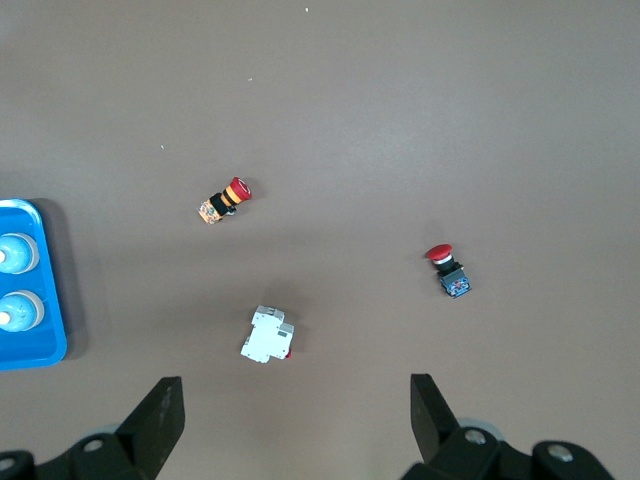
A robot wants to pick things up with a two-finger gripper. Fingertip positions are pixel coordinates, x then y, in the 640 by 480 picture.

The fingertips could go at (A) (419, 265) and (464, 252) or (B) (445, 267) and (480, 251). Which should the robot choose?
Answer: A

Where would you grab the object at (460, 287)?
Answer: [[429, 277], [464, 260]]

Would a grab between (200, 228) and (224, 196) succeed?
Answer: No

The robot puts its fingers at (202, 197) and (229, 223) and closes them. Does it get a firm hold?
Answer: Yes

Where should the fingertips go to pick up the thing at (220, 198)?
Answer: [[215, 186], [239, 218]]

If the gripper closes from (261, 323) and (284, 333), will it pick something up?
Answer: No

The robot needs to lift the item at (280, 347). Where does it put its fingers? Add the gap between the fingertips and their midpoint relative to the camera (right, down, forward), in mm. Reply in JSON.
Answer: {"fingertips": [[247, 324], [297, 342]], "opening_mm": 85, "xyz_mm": [-79, 146, 615]}

